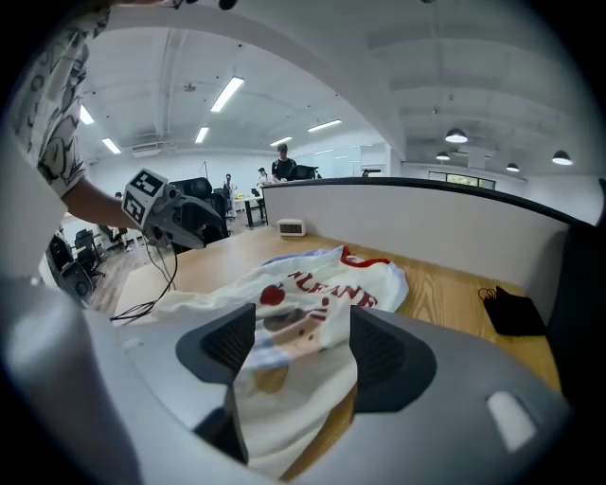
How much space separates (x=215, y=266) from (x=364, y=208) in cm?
55.8

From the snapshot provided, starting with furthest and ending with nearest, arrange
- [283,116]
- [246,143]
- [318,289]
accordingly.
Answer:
1. [246,143]
2. [283,116]
3. [318,289]

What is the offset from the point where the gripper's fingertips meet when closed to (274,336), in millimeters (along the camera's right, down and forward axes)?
(-37, 99, 82)

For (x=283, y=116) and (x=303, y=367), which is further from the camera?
(x=283, y=116)

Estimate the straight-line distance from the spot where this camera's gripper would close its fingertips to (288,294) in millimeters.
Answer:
206

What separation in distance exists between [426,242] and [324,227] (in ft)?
1.315

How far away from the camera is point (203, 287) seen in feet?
1.102

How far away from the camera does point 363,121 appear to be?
3633 millimetres

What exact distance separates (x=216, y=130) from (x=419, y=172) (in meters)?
7.766

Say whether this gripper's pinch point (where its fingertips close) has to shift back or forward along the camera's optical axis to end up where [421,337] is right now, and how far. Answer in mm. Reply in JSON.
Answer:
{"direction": "back", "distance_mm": 65}

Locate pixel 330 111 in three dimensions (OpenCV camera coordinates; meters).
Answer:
(0.849, -3.873, 3.558)

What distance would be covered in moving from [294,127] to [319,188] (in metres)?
5.499

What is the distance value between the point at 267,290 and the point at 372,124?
3230mm

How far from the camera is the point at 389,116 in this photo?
2359 millimetres

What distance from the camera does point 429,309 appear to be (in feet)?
0.738

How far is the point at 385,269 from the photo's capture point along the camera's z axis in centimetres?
32.5

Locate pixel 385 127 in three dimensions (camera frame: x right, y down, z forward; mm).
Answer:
(1704, -2259, 2296)

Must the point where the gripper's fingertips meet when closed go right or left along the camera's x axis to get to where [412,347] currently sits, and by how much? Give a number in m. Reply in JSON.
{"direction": "right", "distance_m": 0.051}

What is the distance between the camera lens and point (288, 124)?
176.18 inches

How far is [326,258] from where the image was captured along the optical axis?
0.420 m

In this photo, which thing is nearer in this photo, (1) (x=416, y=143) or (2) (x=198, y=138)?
(2) (x=198, y=138)

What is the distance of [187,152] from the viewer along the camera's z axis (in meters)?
3.621

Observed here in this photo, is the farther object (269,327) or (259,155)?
(259,155)

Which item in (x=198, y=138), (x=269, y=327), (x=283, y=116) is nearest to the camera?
(x=269, y=327)

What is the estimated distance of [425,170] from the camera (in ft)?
14.186

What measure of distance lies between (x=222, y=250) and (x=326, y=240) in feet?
1.472

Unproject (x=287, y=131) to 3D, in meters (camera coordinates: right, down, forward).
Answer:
(-0.617, -4.043, 4.764)
